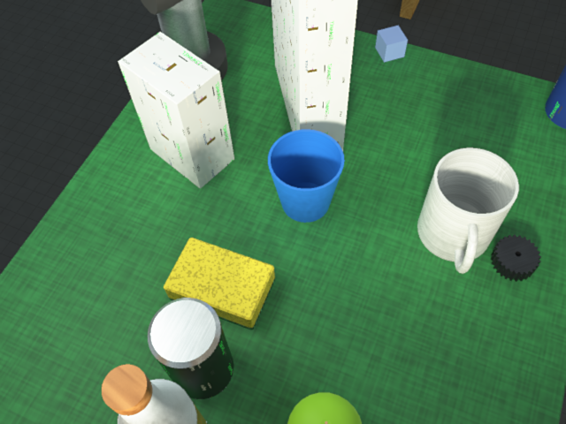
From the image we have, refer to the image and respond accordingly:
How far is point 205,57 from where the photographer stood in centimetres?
80.8

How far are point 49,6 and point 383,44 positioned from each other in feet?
5.592

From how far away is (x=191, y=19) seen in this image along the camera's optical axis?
74.1cm

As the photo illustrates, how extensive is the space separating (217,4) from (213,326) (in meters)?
0.598

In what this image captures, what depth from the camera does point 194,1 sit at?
72.6 centimetres

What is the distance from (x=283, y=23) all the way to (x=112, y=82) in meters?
1.367

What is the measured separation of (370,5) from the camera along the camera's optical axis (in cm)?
206.0

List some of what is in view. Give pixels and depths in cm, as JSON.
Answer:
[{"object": "gear", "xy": [516, 258], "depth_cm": 65.3}, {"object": "box", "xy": [179, 107], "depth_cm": 60.9}, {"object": "block", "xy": [391, 43], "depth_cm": 82.1}, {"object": "sponge", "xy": [222, 282], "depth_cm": 63.4}]

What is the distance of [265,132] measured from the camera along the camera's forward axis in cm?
78.5

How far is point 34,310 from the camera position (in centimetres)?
66.0

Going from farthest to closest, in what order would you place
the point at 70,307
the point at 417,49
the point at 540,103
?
the point at 417,49
the point at 540,103
the point at 70,307

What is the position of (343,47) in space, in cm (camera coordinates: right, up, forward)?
(6.3, 17.1, 59.8)

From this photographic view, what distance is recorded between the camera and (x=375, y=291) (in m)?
0.659

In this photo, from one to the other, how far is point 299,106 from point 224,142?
112 millimetres

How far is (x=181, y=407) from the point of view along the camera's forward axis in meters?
0.449

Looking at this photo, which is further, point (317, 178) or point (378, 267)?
point (317, 178)

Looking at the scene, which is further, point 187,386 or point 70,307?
point 70,307

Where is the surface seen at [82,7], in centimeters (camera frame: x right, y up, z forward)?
(-73.1, 74.8, 210.2)
